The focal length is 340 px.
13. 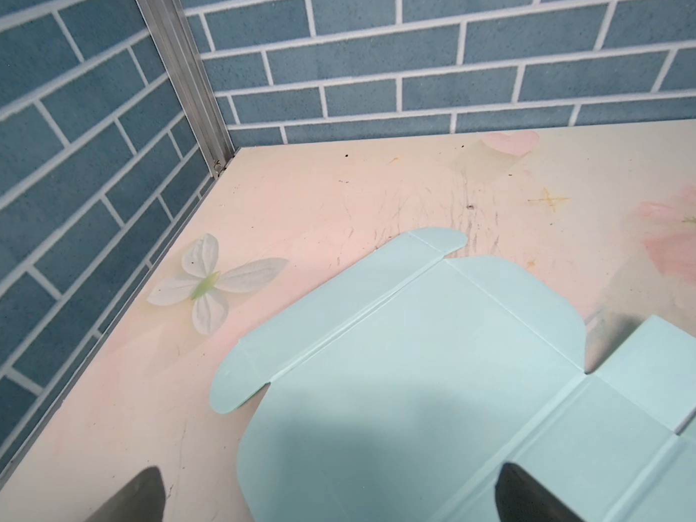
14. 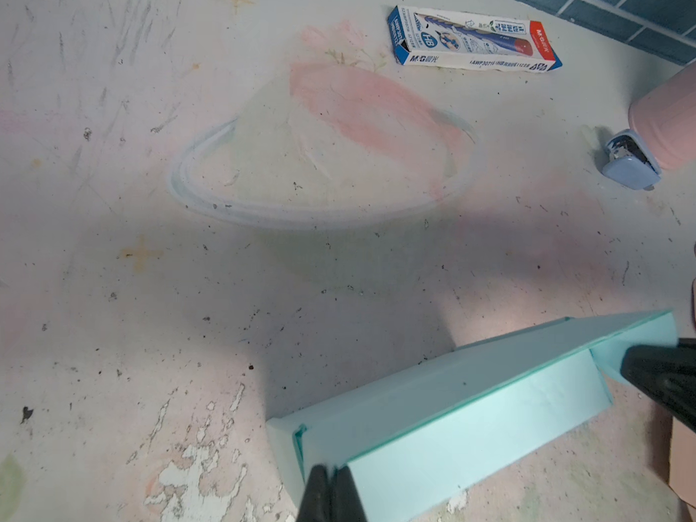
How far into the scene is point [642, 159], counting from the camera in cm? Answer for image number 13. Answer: approximately 31.6 cm
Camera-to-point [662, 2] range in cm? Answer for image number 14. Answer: approximately 48.1 cm
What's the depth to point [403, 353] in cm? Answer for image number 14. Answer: approximately 25.3 cm
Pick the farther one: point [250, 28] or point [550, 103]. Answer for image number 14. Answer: point [550, 103]
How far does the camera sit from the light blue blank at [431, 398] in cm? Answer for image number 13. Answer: approximately 19.0 cm
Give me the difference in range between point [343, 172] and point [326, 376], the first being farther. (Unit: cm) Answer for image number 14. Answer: approximately 5.3 cm
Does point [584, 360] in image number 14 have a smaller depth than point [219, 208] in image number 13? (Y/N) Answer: Y
